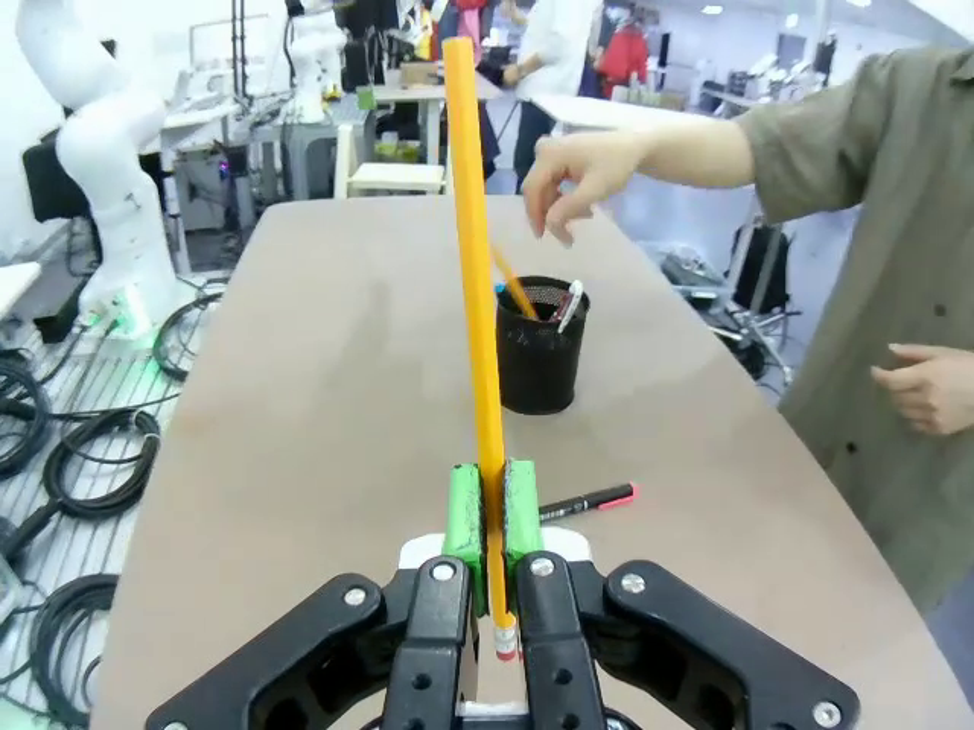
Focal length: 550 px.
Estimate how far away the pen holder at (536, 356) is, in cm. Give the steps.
Actual span ≈ 12.5 cm
Edges: (537, 415), (545, 276)
Apparent span = √((545 - 537)² + (415 - 276)²) = 139 px
Distance from the camera = focal length × actual span / apparent span = 550 × 12.5 / 139 = 49.5 cm
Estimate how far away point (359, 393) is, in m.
0.496
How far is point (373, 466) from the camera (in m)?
0.425
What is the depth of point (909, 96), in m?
0.355
